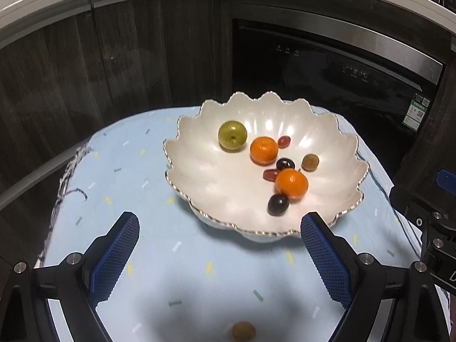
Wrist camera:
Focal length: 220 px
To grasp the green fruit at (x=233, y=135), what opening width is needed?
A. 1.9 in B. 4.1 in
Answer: A. 1.9 in
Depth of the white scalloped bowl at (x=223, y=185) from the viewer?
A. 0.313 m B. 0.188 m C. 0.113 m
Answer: A. 0.313 m
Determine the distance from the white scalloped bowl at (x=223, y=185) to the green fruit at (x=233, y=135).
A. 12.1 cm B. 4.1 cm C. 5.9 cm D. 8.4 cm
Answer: D. 8.4 cm
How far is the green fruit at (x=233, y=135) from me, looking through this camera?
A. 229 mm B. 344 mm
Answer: B. 344 mm
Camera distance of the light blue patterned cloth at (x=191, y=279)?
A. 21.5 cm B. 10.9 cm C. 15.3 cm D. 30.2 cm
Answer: A. 21.5 cm
